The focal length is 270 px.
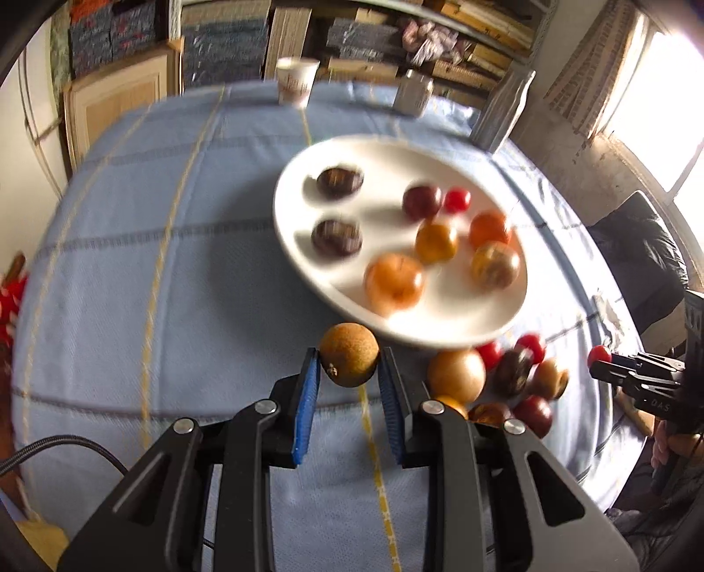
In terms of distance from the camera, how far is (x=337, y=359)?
110mm

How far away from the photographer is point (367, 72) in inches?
39.19

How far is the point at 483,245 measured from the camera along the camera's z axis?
0.747ft

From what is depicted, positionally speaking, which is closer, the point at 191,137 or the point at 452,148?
the point at 191,137

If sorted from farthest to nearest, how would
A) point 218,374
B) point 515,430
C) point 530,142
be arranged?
point 530,142 → point 218,374 → point 515,430

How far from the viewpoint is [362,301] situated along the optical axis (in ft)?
0.652

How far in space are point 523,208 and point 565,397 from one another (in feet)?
0.971

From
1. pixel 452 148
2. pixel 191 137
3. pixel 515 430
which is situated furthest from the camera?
pixel 452 148

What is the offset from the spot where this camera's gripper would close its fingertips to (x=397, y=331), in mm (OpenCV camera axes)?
(31, -10, 33)

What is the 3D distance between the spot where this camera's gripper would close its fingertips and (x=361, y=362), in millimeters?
21

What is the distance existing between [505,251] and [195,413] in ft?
0.920

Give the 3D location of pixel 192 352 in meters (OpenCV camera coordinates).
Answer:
(-0.111, 0.044, 0.166)

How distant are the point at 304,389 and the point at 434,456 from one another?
0.161 ft

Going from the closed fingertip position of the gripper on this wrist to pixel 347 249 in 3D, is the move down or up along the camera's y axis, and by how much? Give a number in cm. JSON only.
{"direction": "up", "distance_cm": 6.5}

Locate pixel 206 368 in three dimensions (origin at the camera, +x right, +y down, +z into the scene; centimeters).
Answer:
(-9.8, 5.4, 16.4)

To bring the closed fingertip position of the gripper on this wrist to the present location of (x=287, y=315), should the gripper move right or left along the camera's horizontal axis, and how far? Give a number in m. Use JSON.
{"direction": "left", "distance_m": 0.044}

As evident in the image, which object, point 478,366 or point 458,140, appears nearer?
point 478,366

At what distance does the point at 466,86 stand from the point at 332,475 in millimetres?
1649

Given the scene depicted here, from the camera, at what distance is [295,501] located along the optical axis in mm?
131

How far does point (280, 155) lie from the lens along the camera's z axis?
0.978ft

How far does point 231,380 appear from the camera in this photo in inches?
6.46

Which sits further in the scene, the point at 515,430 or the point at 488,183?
the point at 488,183

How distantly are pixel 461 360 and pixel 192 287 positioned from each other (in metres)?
0.211

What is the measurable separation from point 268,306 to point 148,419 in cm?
12.7

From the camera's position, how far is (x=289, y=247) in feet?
0.590

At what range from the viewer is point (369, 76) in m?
1.016

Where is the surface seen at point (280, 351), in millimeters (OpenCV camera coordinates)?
(-47, 43, 182)
